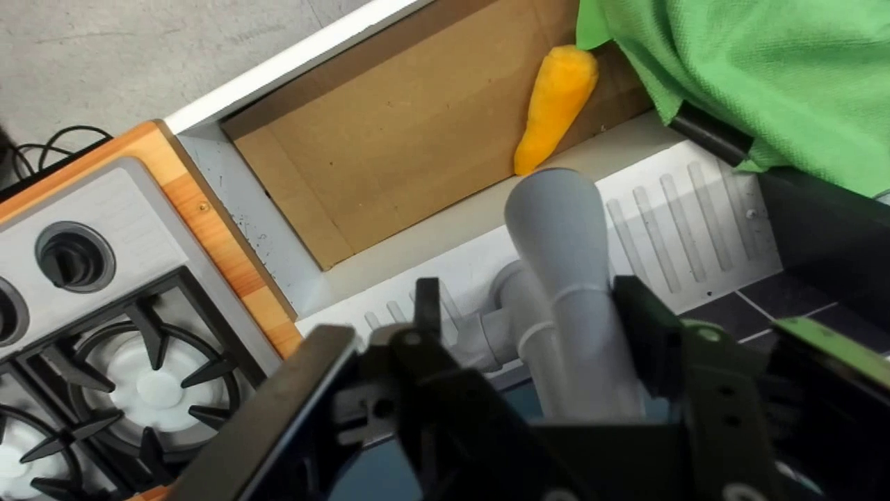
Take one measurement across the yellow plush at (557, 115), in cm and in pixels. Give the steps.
True size ≈ 3.7 cm
Edge pixels: (528, 104), (574, 122)
Apparent size = sqrt((574 - 528)^2 + (122 - 104)^2) = 49 px
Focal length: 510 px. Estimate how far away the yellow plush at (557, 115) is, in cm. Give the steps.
Depth = focal length * true size / apparent size = 510 * 3.7 / 49 = 38.5 cm
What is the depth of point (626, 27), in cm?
31.9
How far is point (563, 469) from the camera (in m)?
0.074
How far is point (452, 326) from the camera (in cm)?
36.4
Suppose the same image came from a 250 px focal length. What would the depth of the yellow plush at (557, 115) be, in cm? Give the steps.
Depth = focal length * true size / apparent size = 250 * 3.7 / 49 = 18.9 cm
